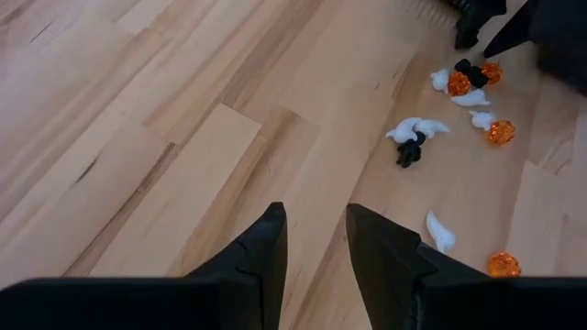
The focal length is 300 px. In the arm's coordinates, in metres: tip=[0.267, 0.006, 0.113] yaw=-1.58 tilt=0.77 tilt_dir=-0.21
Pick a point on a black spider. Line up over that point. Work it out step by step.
Black spider: at (410, 150)
Going straight down, the gripper lands at: (279, 256)
Offset right in the picture ≈ 0.109 m
Offset up in the picture ≈ 0.087 m
Picture right, in the arm's axes = (cos(yaw), sin(yaw)) = (cos(-1.58), sin(-1.58)) = (-0.009, -1.000)
Picture up, in the arm's axes = (-sin(yaw), cos(yaw)) = (1.000, -0.009)
Move = offset right × picture right + offset up × picture up = 0.109 × (-0.009, -1.000) + 0.087 × (1.000, -0.009) = (0.086, -0.110) m
Goal = tip + move = (0.267, 0.006) + (0.086, -0.110) = (0.353, -0.104) m
Length of the move = √(0.086² + (-0.110)²) = 0.140 m
Lined up before the move (within 0.02 m)? 0.140 ≥ 0.02, so no
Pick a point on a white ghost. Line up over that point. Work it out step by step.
White ghost: at (445, 238)
Going straight down, the gripper lands at: (279, 256)
Offset right in the picture ≈ 0.131 m
Offset up in the picture ≈ 0.014 m
Picture right, in the arm's axes = (cos(yaw), sin(yaw)) = (cos(-1.58), sin(-1.58)) = (-0.009, -1.000)
Picture up, in the arm's axes = (-sin(yaw), cos(yaw)) = (1.000, -0.009)
Move = offset right × picture right + offset up × picture up = 0.131 × (-0.009, -1.000) + 0.014 × (1.000, -0.009) = (0.013, -0.131) m
Goal = tip + move = (0.267, 0.006) + (0.013, -0.131) = (0.280, -0.125) m
Length of the move = √(0.013² + (-0.131)²) = 0.132 m
Lined up before the move (within 0.02 m)? 0.132 ≥ 0.02, so no
